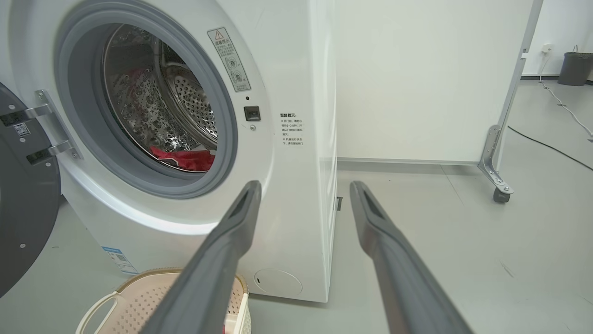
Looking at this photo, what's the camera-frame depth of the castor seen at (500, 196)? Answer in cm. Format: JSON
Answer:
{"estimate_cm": 76.2}
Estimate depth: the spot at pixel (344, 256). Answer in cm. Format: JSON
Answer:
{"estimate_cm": 65.7}
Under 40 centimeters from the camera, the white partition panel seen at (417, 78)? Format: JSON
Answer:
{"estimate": false}
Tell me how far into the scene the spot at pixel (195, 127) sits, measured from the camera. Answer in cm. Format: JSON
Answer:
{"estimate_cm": 76.9}
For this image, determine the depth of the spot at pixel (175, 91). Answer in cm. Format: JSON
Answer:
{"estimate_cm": 71.6}
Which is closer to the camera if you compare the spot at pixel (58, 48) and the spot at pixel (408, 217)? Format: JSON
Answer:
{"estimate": "spot at pixel (58, 48)"}
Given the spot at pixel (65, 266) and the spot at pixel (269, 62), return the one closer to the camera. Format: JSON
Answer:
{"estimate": "spot at pixel (269, 62)"}
